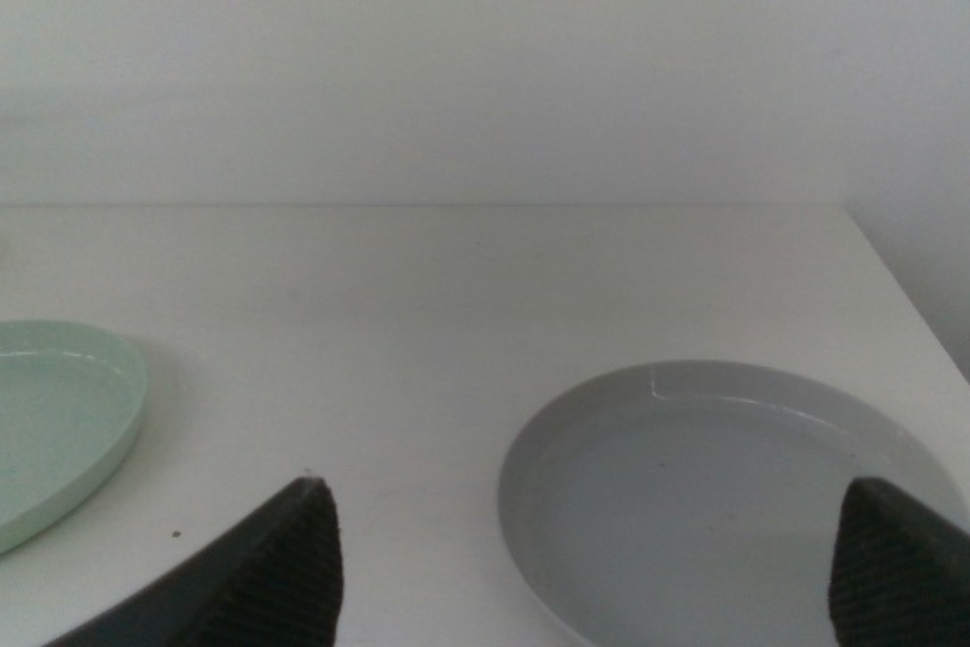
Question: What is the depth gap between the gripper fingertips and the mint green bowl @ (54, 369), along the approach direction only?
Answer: Depth-wise, along the approach, the mint green bowl lies in front of the fingers by 29.3cm.

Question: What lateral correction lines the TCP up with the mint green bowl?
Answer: Measured sideways from the fingers, the position of the mint green bowl is 26.5cm left.

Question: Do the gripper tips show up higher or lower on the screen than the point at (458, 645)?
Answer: In the photo, the gripper tips appear higher than the point at (458, 645).

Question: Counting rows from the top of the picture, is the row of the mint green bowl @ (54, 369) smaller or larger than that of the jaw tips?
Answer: The row number is smaller for the mint green bowl @ (54, 369).

